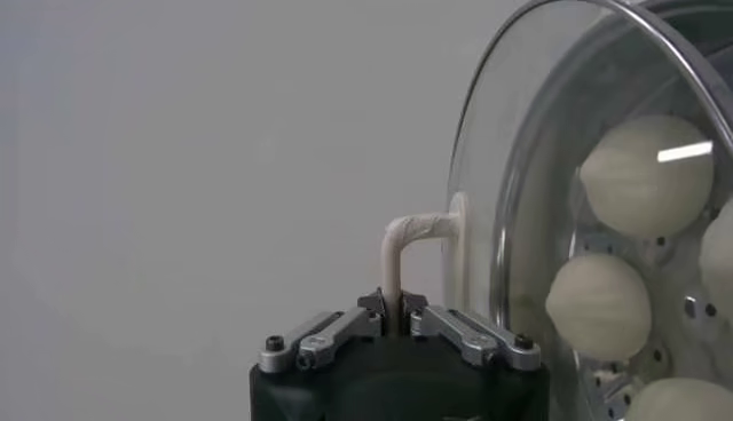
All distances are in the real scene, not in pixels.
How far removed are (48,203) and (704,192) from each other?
65.4 cm

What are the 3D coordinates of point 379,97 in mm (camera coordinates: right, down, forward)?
(15, -154, 507)

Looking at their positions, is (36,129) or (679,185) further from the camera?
(36,129)

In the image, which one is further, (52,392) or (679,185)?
(52,392)

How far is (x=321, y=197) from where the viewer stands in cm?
48.9

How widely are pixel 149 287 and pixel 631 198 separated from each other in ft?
1.639

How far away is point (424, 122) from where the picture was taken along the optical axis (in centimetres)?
50.9

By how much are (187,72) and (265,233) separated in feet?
0.764

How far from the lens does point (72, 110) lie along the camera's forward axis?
0.474 m

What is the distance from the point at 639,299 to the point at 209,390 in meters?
0.461

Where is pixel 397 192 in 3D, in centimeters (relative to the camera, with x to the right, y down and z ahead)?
(3.9, -2.5, 49.8)

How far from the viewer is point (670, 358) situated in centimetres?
24.4

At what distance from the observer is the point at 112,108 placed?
0.475 meters

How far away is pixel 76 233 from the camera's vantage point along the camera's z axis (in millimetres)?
459

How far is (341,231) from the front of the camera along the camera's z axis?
1.601 feet

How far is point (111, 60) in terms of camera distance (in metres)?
0.480

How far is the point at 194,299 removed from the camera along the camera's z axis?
46.4 centimetres

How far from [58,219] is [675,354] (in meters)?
0.628

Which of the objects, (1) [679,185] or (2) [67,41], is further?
(2) [67,41]

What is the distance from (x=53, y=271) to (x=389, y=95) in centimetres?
47.7

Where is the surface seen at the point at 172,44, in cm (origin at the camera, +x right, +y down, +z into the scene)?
(-25.6, -21.9, 48.7)
